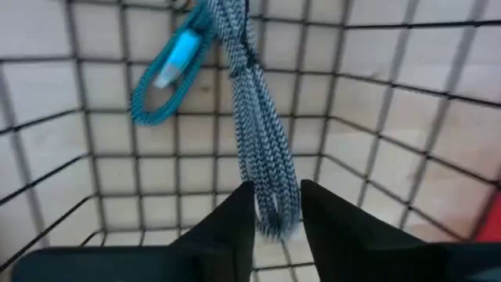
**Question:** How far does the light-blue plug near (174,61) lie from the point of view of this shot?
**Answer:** Maybe 0.127 m.

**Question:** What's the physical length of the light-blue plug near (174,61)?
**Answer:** It's about 0.033 m long.

